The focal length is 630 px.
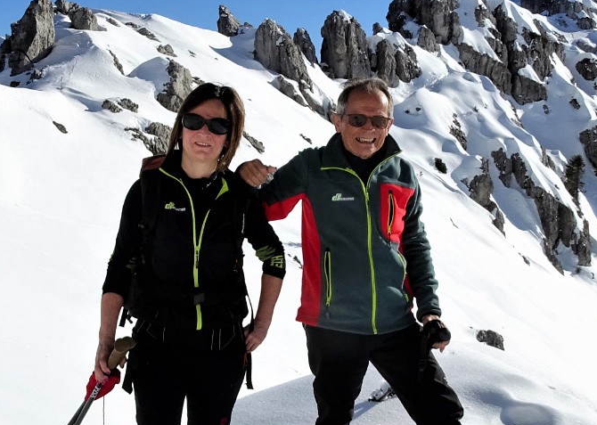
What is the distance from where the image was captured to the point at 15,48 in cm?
4641

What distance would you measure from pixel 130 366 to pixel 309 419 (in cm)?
180

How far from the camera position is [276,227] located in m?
26.5

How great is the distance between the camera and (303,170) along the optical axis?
13.8 ft

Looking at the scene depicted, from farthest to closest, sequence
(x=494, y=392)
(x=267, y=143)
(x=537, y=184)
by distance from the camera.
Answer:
(x=537, y=184), (x=267, y=143), (x=494, y=392)

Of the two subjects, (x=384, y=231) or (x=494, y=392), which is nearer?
(x=384, y=231)

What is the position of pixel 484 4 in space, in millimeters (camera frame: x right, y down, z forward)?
(22774, -25698, 82386)

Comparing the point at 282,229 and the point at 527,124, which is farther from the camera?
the point at 527,124

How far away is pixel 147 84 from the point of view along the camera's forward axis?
39.0 meters

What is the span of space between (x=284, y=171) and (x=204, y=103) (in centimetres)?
80

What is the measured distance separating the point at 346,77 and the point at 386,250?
62.0 meters

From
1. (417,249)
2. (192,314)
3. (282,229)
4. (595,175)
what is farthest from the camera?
(595,175)

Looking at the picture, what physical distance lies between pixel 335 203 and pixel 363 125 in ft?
1.69

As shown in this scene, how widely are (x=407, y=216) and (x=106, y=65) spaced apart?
39.6 meters

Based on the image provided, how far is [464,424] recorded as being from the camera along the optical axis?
186 inches

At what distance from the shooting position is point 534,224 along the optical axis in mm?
54562

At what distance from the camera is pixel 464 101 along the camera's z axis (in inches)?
2577

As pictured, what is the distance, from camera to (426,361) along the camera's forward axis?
396cm

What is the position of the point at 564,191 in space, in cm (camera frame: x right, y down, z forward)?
(2359, -180, 5885)

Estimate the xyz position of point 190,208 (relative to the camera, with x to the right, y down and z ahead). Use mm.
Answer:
(-634, -24, 3645)

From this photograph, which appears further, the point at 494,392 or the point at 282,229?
the point at 282,229

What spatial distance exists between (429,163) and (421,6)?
3166 centimetres

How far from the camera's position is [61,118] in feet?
94.7
